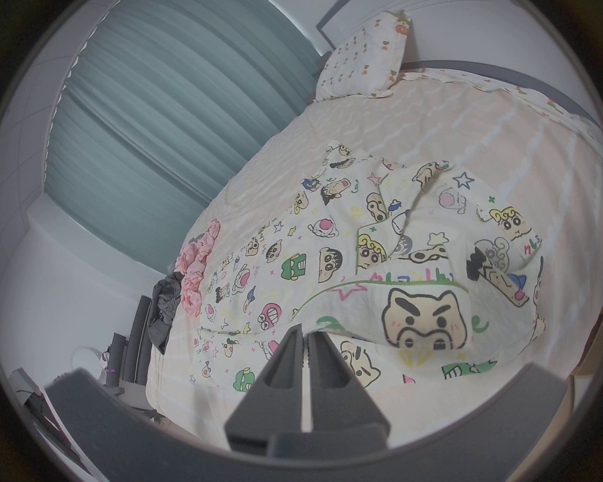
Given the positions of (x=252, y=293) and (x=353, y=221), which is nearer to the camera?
(x=353, y=221)

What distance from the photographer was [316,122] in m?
0.60

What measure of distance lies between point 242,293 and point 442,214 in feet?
1.16

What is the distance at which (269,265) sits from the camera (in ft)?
0.96

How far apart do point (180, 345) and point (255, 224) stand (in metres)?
0.49

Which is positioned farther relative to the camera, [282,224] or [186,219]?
[186,219]

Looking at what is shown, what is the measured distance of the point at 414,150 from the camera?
21.5 cm

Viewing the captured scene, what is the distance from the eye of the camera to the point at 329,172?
0.29 m

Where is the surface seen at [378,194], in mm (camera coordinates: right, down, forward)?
(106, -65, 206)

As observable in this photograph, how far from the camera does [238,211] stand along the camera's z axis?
60.0 cm

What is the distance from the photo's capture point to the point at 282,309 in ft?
0.76

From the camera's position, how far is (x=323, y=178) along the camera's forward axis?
30.5 centimetres

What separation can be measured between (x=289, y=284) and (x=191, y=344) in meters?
0.40

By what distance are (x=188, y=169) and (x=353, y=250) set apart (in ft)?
5.53

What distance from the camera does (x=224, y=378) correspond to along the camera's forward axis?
20.5 cm

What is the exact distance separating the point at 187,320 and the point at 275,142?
984 millimetres

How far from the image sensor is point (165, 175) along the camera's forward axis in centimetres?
121.1

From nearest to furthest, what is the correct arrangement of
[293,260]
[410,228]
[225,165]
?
[410,228] → [293,260] → [225,165]

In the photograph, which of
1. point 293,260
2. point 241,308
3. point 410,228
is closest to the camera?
point 410,228

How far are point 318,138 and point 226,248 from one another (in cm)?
46.7

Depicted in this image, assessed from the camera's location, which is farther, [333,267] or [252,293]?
[252,293]

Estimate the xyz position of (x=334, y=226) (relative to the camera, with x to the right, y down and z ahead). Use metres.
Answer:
(0.051, -0.023, 0.243)

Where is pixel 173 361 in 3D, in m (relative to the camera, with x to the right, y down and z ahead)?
(-0.455, 0.427, 0.397)
